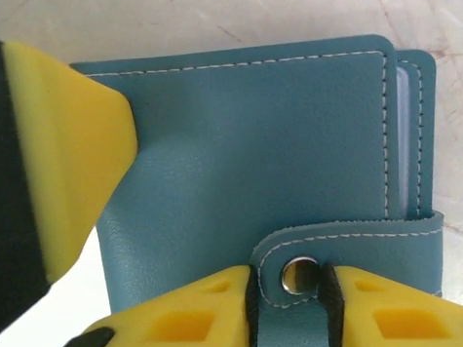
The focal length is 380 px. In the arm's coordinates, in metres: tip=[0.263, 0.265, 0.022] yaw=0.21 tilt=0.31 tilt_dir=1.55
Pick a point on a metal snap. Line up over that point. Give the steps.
Metal snap: at (299, 276)
Going straight down, the gripper lands at: (292, 286)
Gap right in the image: about 0.002 m
Gap up in the image: about 0.004 m
Image right, in the arm's axes = (cos(yaw), sin(yaw)) = (cos(0.21), sin(0.21)) = (0.978, 0.208)
Image up, in the arm's axes = (-sin(yaw), cos(yaw)) = (-0.208, 0.978)
Move = gap right * image right + gap up * image up = 0.002 * (0.978, 0.208) + 0.004 * (-0.208, 0.978) = (0.001, 0.004) m
Goal = tip + move = (0.263, 0.265) + (0.001, 0.004) = (0.264, 0.269) m
Distance to move = sqrt(0.001^2 + 0.004^2) = 0.004 m
Already lined up (within 0.02 m)? 0.004 < 0.02, so yes
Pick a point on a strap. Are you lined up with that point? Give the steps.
Strap: at (351, 249)
Going straight down, the gripper lands at: (292, 286)
Gap right in the image: about 0.013 m
Gap up in the image: about 0.010 m
Image right, in the arm's axes = (cos(yaw), sin(yaw)) = (cos(0.21), sin(0.21)) = (0.978, 0.208)
Image up, in the arm's axes = (-sin(yaw), cos(yaw)) = (-0.208, 0.978)
Move = gap right * image right + gap up * image up = 0.013 * (0.978, 0.208) + 0.010 * (-0.208, 0.978) = (0.011, 0.012) m
Goal = tip + move = (0.263, 0.265) + (0.011, 0.012) = (0.274, 0.277) m
Distance to move = sqrt(0.011^2 + 0.012^2) = 0.016 m
Lined up (within 0.02 m)? 0.016 < 0.02, so yes
